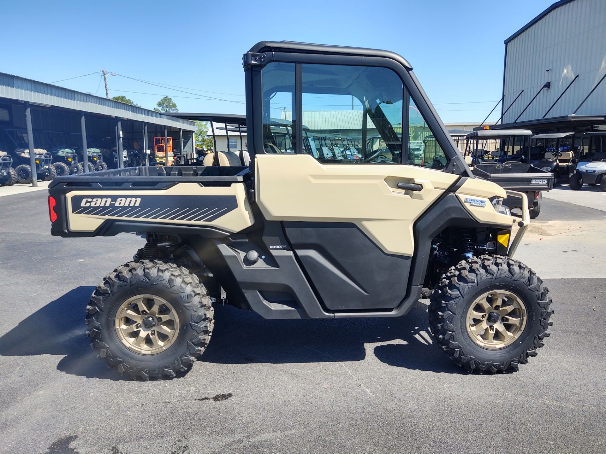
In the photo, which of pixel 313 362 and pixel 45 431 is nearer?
pixel 45 431

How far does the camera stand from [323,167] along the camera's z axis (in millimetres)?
3453

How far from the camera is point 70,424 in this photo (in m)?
3.04

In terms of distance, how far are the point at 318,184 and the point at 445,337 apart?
1.55 m

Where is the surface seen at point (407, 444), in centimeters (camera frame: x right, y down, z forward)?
(64, 133, 285)

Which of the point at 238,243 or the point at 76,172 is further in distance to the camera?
the point at 76,172

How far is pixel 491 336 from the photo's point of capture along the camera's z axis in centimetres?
376

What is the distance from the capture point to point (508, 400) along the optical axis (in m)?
3.34

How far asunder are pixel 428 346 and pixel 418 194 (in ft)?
5.14

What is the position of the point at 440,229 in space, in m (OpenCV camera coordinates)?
(1.06, 0.02, 3.61)

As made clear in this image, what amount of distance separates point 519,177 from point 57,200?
10.3 m

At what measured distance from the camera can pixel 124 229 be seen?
142 inches

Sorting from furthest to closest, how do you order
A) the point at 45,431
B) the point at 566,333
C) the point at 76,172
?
the point at 76,172 > the point at 566,333 > the point at 45,431

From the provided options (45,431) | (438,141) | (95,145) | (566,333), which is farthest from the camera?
(95,145)

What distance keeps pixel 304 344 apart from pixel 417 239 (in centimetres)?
150

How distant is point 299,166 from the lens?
344cm

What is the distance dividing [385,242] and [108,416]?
90.4 inches

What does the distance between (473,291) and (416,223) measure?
27.7 inches

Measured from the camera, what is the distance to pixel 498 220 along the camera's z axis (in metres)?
3.68

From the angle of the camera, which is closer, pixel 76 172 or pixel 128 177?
pixel 128 177

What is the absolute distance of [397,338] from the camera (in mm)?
4465

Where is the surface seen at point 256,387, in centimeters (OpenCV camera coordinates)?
(-35, 122, 354)

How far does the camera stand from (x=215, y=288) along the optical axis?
4.14 meters
